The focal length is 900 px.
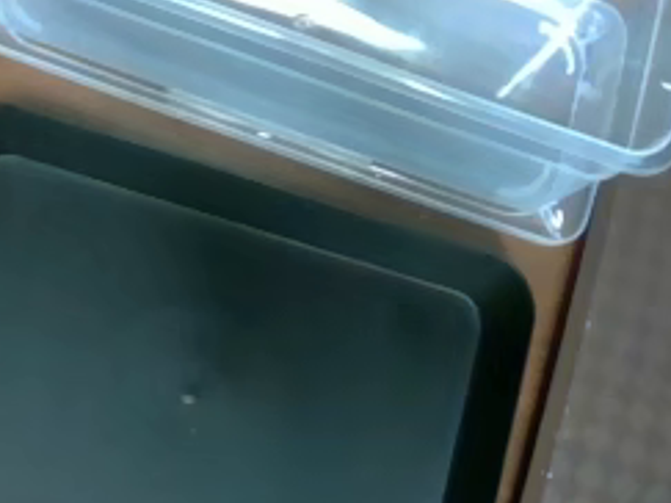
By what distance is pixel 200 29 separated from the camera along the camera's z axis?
0.354 m

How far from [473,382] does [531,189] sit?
9.4cm

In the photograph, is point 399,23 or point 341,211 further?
point 399,23

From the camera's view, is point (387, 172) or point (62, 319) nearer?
point (62, 319)

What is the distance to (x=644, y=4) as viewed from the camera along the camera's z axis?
0.423 m

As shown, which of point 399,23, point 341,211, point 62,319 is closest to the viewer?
point 62,319

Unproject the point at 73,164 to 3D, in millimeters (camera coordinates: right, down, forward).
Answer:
(-122, -40, 409)

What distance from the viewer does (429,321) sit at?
428 mm

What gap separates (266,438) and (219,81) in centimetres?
16.0

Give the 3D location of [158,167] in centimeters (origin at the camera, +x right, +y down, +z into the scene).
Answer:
(-8.2, -3.9, 41.2)

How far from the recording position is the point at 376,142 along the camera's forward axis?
1.385ft

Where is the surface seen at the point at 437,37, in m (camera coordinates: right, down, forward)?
(0.052, -0.110, 0.469)

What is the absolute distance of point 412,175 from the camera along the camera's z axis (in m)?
0.438

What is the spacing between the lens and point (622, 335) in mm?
447

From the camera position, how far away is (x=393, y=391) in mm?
415

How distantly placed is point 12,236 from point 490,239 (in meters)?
0.226

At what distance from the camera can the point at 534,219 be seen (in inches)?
17.68

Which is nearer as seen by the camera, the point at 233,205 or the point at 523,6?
the point at 233,205

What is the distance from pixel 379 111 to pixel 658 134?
0.112 metres

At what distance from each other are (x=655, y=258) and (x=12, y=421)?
319mm

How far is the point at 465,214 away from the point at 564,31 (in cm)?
11.8

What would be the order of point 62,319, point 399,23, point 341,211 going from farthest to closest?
point 399,23 → point 341,211 → point 62,319

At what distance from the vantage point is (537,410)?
0.428m
